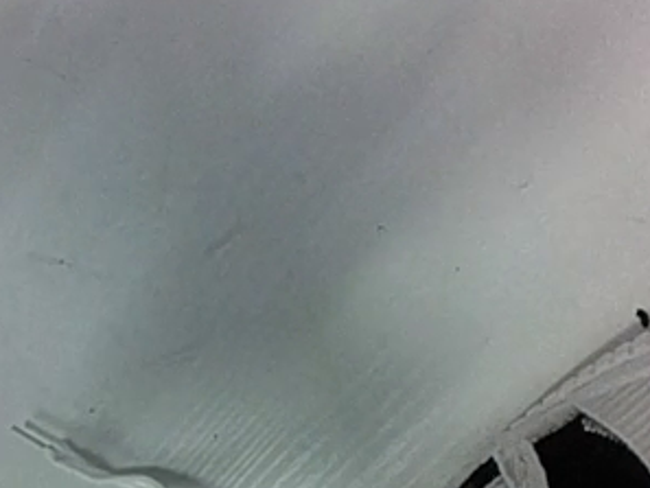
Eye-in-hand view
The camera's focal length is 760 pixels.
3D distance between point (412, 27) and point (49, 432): 7 in
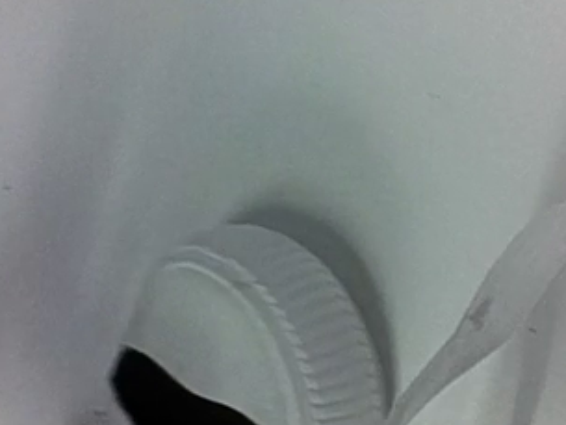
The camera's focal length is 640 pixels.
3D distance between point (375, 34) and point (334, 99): 1 in
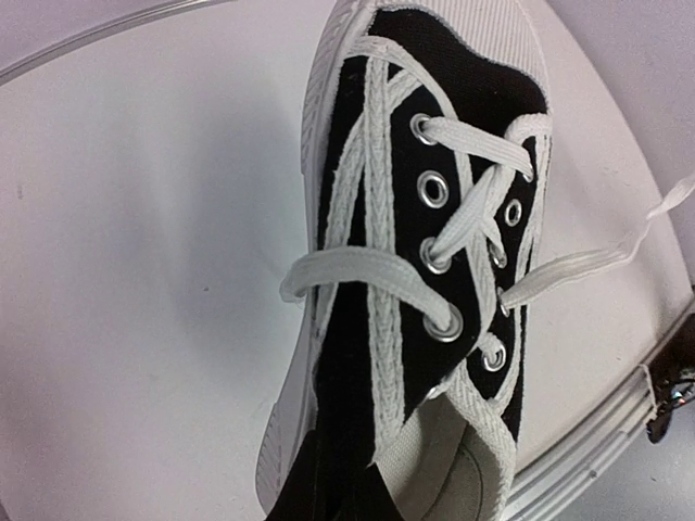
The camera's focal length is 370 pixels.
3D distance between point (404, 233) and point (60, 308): 15 in
